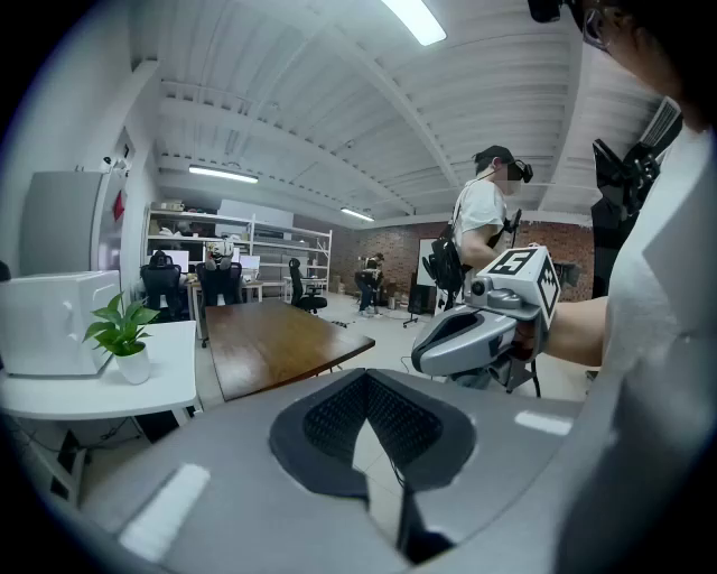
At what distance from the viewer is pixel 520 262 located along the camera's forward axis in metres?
0.154

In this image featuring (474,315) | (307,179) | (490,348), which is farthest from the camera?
(307,179)

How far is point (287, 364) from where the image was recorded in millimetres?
502

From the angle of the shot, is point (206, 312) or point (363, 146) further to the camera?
point (363, 146)

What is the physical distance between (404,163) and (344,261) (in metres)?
4.134

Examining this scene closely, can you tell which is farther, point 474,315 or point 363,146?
point 363,146

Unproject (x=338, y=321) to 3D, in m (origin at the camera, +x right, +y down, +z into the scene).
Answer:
(-0.473, 0.667, 3.279)

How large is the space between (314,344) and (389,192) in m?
3.914

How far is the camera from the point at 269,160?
2496 mm

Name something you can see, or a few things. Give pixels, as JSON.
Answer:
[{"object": "potted plant", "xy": [126, 331]}]

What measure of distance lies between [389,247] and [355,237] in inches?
56.75

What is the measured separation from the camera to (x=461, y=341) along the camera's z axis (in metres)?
0.140

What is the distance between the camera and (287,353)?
1.875ft

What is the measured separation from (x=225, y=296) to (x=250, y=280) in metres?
0.694

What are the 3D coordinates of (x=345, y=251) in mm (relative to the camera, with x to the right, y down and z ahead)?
(-640, -1321, 6172)

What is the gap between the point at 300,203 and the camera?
416.2cm

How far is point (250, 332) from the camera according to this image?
2.274 feet

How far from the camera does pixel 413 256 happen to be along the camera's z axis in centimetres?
460.8
